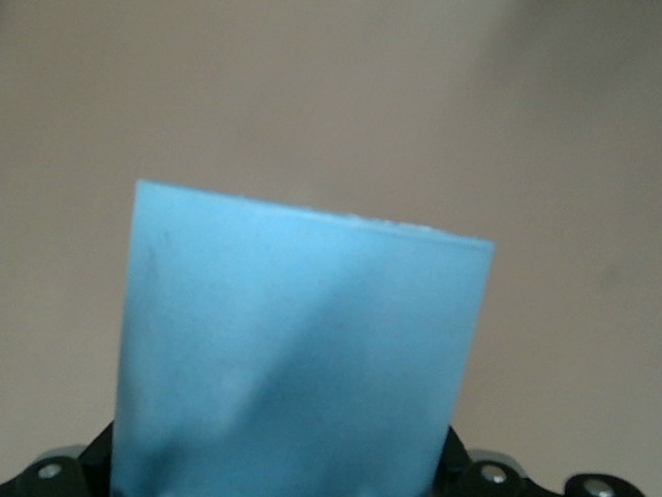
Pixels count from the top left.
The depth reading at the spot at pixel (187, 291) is 105 millimeters.
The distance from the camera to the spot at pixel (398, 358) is 110 millimeters.
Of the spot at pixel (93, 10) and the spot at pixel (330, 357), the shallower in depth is the spot at pixel (330, 357).
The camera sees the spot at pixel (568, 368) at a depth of 524 millimeters.
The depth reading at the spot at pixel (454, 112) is 474 millimeters.
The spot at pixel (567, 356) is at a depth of 521 millimeters.
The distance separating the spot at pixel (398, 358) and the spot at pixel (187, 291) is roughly 46 millimeters.
